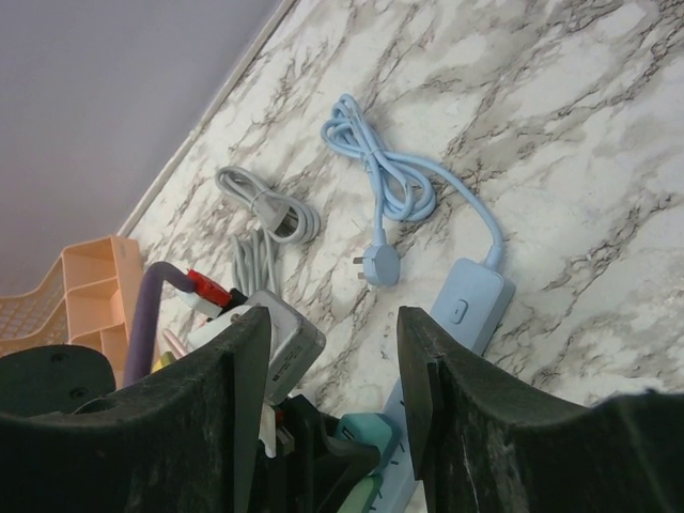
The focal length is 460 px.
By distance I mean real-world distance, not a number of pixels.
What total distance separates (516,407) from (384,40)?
19.22 inches

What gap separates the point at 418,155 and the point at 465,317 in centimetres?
16.8

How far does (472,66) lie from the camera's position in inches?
16.10

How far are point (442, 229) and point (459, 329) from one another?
0.097 meters

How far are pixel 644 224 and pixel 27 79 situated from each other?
0.683 meters

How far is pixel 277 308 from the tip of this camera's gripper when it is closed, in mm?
75

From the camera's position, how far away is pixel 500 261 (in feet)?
1.165

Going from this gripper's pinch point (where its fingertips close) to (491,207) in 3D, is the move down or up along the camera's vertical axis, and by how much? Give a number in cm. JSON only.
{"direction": "up", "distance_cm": 5.9}

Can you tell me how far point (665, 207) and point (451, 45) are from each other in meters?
0.240

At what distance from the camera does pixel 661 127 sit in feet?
0.994

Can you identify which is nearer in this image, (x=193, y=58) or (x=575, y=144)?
(x=575, y=144)

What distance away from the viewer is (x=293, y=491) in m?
0.251

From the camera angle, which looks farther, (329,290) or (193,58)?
(193,58)

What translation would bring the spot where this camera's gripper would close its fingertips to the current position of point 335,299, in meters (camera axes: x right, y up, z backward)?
(-0.004, -0.024, -0.311)

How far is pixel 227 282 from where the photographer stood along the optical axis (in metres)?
0.582

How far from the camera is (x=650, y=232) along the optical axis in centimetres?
29.5

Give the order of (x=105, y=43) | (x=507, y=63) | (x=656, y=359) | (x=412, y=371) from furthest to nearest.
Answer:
1. (x=105, y=43)
2. (x=507, y=63)
3. (x=656, y=359)
4. (x=412, y=371)

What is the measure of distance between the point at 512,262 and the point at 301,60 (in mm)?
378

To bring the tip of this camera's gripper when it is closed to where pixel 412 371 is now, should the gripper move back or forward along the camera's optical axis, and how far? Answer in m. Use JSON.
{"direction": "back", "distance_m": 0.032}

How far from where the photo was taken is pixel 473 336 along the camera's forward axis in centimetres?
33.1

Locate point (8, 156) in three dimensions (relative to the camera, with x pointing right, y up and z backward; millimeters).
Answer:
(-455, 136, -640)

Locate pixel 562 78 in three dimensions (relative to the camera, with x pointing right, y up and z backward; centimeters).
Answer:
(17.2, 13.8, -35.3)

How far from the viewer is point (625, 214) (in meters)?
0.307

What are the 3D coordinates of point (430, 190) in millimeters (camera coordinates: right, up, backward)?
(76, 56, -396)

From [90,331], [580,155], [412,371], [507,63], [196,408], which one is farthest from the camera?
[90,331]

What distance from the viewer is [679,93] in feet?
0.982

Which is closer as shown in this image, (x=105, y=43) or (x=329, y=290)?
(x=329, y=290)
